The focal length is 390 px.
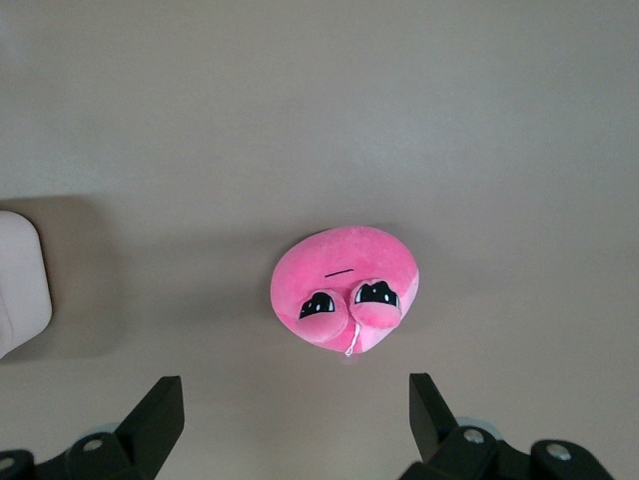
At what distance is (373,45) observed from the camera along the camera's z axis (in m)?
0.524

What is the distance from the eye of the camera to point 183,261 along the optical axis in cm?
58.6

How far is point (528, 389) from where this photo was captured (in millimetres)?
588

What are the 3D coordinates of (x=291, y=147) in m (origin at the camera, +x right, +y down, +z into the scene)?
(-0.044, -0.134, 0.551)

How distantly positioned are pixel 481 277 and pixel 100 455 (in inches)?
21.65

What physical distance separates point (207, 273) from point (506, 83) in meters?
0.505

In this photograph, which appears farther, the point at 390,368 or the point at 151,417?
the point at 390,368

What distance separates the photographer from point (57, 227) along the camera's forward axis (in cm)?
58.8

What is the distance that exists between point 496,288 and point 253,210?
376 mm

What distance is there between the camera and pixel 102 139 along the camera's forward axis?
1.848ft

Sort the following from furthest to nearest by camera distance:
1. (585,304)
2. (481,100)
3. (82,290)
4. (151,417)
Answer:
(82,290), (585,304), (481,100), (151,417)

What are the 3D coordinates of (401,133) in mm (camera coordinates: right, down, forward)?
(112, -151, 540)

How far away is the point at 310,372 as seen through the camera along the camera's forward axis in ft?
1.980

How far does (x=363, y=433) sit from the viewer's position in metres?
0.615

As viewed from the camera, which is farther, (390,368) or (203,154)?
(390,368)

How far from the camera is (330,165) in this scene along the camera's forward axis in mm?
552

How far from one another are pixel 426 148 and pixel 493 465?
1.628 feet

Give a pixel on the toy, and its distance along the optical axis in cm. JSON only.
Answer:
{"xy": [345, 285], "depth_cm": 43.6}
